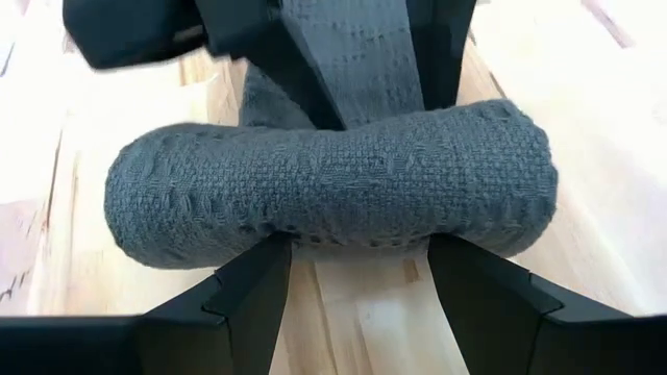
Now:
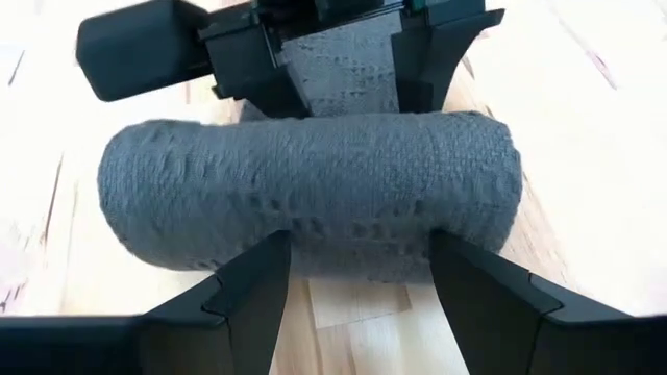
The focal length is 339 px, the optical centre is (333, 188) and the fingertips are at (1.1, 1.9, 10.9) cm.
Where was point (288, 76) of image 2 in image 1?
[285, 30]
